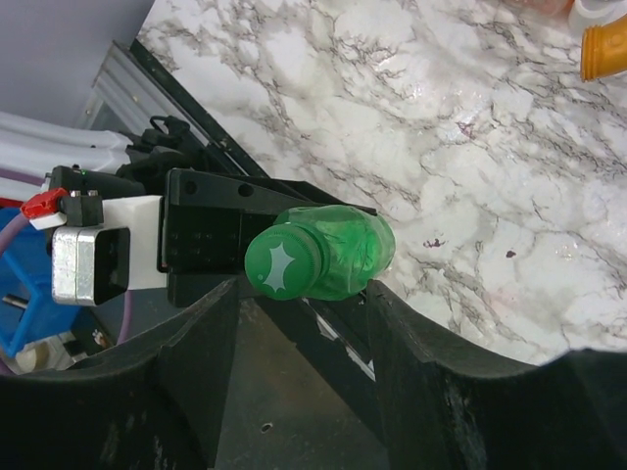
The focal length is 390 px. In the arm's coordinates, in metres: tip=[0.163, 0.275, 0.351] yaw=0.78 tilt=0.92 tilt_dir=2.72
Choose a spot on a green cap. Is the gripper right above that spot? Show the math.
Green cap: at (284, 257)
Going straight down, the gripper lands at: (328, 279)
Offset right in the image ~ -0.006 m
Offset up in the image ~ 0.012 m
Image right, in the arm's axes = (cos(yaw), sin(yaw)) = (cos(0.78), sin(0.78)) = (0.711, 0.703)
Image up, in the arm's axes = (-sin(yaw), cos(yaw)) = (-0.703, 0.711)
Move = offset right * image right + offset up * image up = -0.006 * (0.711, 0.703) + 0.012 * (-0.703, 0.711) = (-0.013, 0.004) m
Goal = tip + move = (0.163, 0.275) + (-0.013, 0.004) = (0.150, 0.279) m
Length of the move = sqrt((-0.013)**2 + 0.004**2) = 0.014 m
Lined up (within 0.02 m)? 0.014 < 0.02, so yes
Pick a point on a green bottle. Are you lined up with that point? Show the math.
Green bottle: at (320, 254)
Going straight down, the gripper lands at: (328, 279)
Offset right in the image ~ 0.001 m
Offset up in the image ~ 0.013 m
Image right, in the arm's axes = (cos(yaw), sin(yaw)) = (cos(0.78), sin(0.78)) = (0.711, 0.703)
Image up, in the arm's axes = (-sin(yaw), cos(yaw)) = (-0.703, 0.711)
Move = offset right * image right + offset up * image up = 0.001 * (0.711, 0.703) + 0.013 * (-0.703, 0.711) = (-0.008, 0.010) m
Goal = tip + move = (0.163, 0.275) + (-0.008, 0.010) = (0.155, 0.285) m
Length of the move = sqrt((-0.008)**2 + 0.010**2) = 0.013 m
Lined up (within 0.02 m)? 0.013 < 0.02, so yes
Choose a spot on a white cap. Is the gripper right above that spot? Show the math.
White cap: at (586, 15)
Going straight down, the gripper lands at: (328, 279)
Offset right in the image ~ 0.140 m
Offset up in the image ~ 0.209 m
Image right, in the arm's axes = (cos(yaw), sin(yaw)) = (cos(0.78), sin(0.78)) = (0.711, 0.703)
Image up, in the arm's axes = (-sin(yaw), cos(yaw)) = (-0.703, 0.711)
Move = offset right * image right + offset up * image up = 0.140 * (0.711, 0.703) + 0.209 * (-0.703, 0.711) = (-0.047, 0.247) m
Goal = tip + move = (0.163, 0.275) + (-0.047, 0.247) = (0.116, 0.522) m
Length of the move = sqrt((-0.047)**2 + 0.247**2) = 0.251 m
Lined up (within 0.02 m)? 0.251 >= 0.02, so no
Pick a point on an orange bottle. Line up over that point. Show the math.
Orange bottle: at (603, 44)
Going straight down, the gripper lands at: (328, 279)
Offset right in the image ~ 0.104 m
Offset up in the image ~ 0.088 m
Image right, in the arm's axes = (cos(yaw), sin(yaw)) = (cos(0.78), sin(0.78)) = (0.711, 0.703)
Image up, in the arm's axes = (-sin(yaw), cos(yaw)) = (-0.703, 0.711)
Move = offset right * image right + offset up * image up = 0.104 * (0.711, 0.703) + 0.088 * (-0.703, 0.711) = (0.012, 0.136) m
Goal = tip + move = (0.163, 0.275) + (0.012, 0.136) = (0.175, 0.411) m
Length of the move = sqrt(0.012**2 + 0.136**2) = 0.137 m
Lined up to begin with (within 0.02 m)? 0.137 >= 0.02, so no
